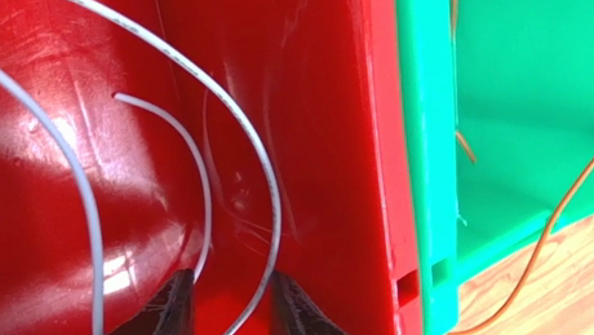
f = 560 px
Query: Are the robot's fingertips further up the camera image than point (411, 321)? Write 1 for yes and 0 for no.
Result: 1
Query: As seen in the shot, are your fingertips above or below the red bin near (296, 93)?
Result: below
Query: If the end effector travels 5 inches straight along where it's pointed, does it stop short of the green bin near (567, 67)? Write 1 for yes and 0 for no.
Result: 0
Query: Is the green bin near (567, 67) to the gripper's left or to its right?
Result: right
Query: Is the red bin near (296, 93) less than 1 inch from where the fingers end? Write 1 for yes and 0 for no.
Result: 0
